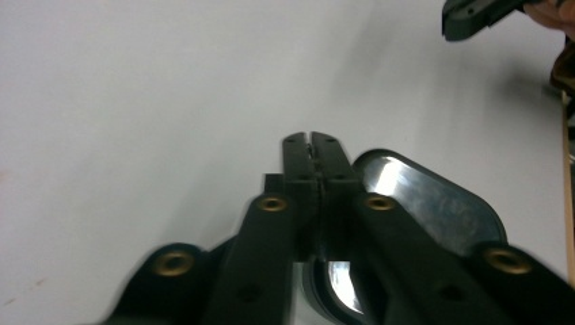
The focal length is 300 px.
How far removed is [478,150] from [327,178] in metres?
0.232

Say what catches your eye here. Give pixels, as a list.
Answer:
- lid (434, 203)

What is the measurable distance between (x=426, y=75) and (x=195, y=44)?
217 mm

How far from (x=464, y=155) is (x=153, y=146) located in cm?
24.9

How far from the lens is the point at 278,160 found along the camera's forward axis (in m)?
0.214

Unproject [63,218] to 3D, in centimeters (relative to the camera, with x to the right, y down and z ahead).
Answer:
(-13.0, 3.2, 16.9)

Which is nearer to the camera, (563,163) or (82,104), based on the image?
(82,104)

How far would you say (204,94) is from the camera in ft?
0.738

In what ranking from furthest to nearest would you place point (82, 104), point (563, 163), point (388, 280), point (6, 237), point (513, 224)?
point (563, 163), point (513, 224), point (82, 104), point (6, 237), point (388, 280)

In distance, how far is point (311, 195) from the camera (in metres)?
0.085

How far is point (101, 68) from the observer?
0.216 meters

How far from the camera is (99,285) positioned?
159mm

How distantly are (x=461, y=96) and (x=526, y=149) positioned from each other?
0.075 meters

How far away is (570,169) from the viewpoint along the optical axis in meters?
0.270

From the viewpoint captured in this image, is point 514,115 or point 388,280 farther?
point 514,115

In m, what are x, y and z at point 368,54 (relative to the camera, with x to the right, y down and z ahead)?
(0.077, -0.104, 0.282)

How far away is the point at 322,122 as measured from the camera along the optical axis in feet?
0.774

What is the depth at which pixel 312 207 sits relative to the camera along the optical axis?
0.278ft
